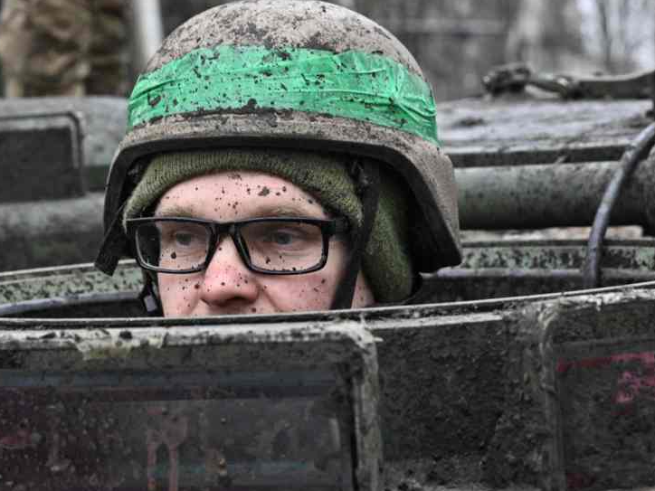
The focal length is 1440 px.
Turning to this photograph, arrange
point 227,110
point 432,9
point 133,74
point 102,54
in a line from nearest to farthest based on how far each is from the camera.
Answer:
point 227,110 → point 102,54 → point 133,74 → point 432,9

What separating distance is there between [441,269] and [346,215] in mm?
646

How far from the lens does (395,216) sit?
8.84 feet

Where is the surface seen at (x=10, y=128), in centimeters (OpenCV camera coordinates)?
(-104, -38, 472)

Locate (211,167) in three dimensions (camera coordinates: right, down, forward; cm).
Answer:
(-20, -13, 247)

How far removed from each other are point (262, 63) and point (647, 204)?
43.3 inches

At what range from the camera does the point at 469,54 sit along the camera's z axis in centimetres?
3698

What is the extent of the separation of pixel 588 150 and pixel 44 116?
79.8 inches

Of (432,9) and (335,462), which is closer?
(335,462)

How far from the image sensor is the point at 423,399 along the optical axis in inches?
74.4

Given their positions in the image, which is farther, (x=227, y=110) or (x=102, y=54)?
(x=102, y=54)

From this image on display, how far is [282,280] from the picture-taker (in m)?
2.43

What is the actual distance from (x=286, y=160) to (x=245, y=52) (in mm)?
209

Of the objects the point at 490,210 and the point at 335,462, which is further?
the point at 490,210

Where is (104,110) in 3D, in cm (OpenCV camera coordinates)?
(-81, -49, 525)

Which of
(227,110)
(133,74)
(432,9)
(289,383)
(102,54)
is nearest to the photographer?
(289,383)

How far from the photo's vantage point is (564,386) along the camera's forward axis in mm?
1787

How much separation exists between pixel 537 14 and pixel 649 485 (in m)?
22.7

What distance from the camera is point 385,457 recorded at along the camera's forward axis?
190cm

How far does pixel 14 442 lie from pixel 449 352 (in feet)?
1.85

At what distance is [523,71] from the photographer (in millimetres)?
5001

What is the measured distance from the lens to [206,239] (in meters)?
2.48

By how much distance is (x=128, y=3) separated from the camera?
30.4ft
